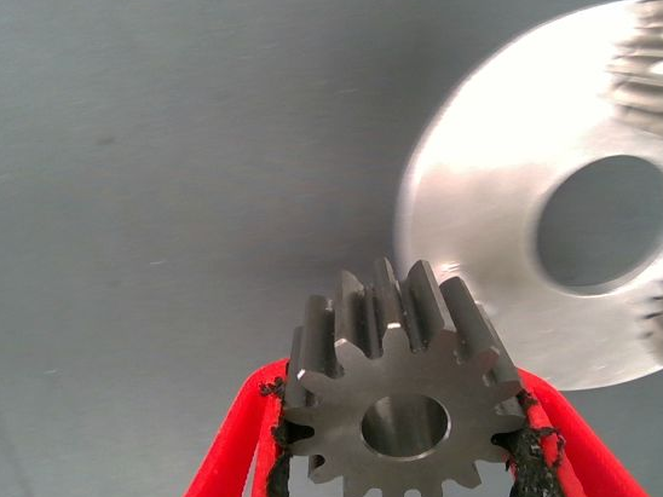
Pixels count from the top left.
> Give me the depth of the smaller gear at (404,412).
1) 0.163 metres
2) 0.310 metres
3) 0.589 metres
4) 0.086 metres
4
> I want to know how far the spot at pixel (180,30) is from the camera.
1) 0.142 metres
2) 0.258 metres
1
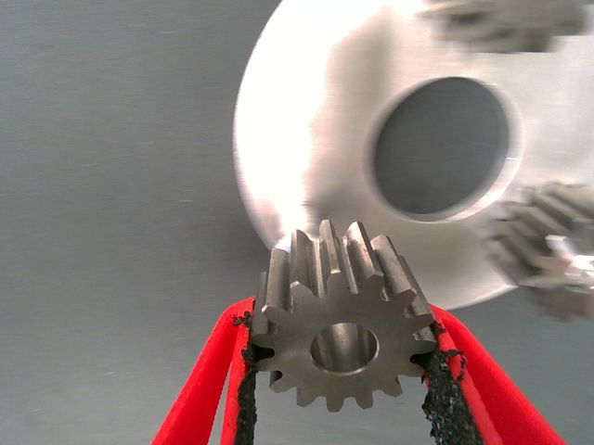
> Give me the depth of the smaller gear at (344,338).
1) 0.089 metres
2) 0.363 metres
3) 0.180 metres
4) 0.733 metres
1
> I want to know how far the plate at (306,176) is from the camera.
1) 0.425 metres
2) 0.233 metres
3) 0.127 metres
3
